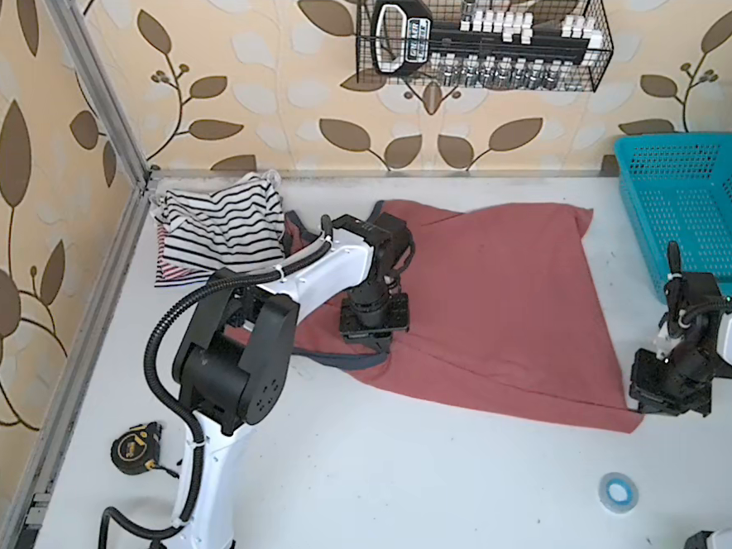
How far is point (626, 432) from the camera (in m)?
0.895
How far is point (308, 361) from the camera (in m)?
0.962
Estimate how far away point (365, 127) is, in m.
1.180
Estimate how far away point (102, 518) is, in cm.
75.5
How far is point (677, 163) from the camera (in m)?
1.180
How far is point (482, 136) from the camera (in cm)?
119.8
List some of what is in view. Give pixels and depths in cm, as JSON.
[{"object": "black white striped tank top", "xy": [211, 232], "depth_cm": 105.0}, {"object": "blue tape roll", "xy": [619, 494], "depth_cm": 84.2}]
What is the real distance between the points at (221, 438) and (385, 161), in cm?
77.1
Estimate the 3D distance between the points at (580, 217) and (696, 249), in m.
0.213
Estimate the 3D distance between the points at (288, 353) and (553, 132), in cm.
79.8
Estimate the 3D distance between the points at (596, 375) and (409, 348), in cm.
29.6
